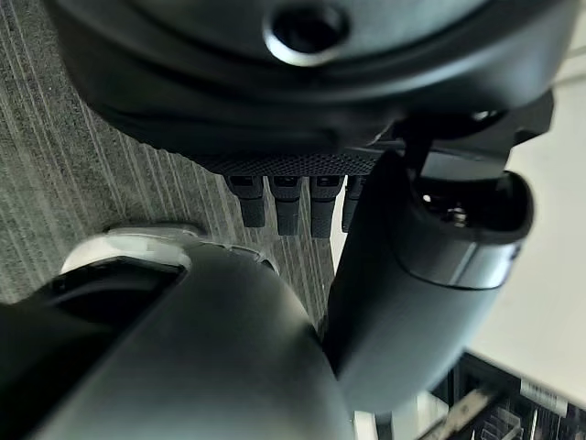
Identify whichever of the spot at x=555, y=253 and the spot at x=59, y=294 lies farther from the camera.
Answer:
the spot at x=555, y=253
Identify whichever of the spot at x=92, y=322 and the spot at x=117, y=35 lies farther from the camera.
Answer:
the spot at x=92, y=322
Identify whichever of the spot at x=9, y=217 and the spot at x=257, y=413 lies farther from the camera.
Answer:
the spot at x=9, y=217
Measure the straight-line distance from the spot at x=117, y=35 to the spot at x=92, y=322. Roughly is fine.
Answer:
7 centimeters
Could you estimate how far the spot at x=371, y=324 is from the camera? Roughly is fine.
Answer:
7 centimeters
